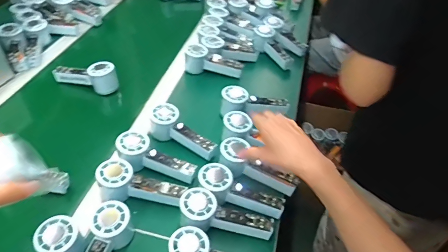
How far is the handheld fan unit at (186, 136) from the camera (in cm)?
67.7
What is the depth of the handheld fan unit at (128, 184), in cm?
57.4
